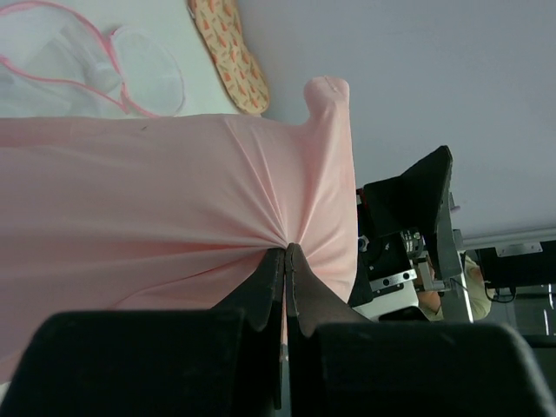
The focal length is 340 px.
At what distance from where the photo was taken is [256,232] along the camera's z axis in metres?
0.145

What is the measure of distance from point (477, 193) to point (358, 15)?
0.556 m

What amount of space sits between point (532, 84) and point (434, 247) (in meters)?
0.700

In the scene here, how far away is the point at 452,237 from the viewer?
28.6 centimetres

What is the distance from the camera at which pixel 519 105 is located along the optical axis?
77.4 centimetres

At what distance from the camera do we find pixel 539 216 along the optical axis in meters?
0.888

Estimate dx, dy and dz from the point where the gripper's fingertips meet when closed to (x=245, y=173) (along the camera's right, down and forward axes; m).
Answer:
(-0.019, -0.036, 0.015)

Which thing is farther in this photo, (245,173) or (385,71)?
(385,71)

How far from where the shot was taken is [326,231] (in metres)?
0.169

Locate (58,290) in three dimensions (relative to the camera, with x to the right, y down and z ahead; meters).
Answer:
(-0.098, 0.036, 0.147)

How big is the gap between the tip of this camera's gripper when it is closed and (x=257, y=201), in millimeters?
26

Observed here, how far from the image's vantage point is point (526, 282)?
97.5cm

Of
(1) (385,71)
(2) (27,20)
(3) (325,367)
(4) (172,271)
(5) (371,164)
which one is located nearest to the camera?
(3) (325,367)

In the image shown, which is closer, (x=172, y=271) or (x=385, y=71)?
(x=172, y=271)

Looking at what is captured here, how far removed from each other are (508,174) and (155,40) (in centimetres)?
87.5

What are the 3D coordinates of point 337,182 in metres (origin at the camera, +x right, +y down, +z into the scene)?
(0.030, -0.014, 0.184)

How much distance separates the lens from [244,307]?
80 millimetres

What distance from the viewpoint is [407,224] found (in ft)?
1.020

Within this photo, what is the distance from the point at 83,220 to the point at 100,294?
0.115 feet

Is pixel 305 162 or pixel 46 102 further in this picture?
pixel 46 102

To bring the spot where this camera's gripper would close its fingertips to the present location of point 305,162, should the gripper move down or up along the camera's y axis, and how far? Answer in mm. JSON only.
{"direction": "up", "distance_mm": 44}

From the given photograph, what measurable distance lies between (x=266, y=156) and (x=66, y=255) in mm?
103

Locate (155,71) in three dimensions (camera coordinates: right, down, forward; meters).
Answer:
(-0.227, -0.247, 0.606)

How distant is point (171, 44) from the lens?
2.201 feet

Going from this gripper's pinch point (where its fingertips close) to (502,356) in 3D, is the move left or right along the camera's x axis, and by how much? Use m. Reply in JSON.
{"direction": "right", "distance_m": 0.019}

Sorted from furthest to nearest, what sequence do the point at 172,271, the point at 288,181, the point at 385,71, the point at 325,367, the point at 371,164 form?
the point at 371,164 > the point at 385,71 > the point at 288,181 > the point at 172,271 > the point at 325,367
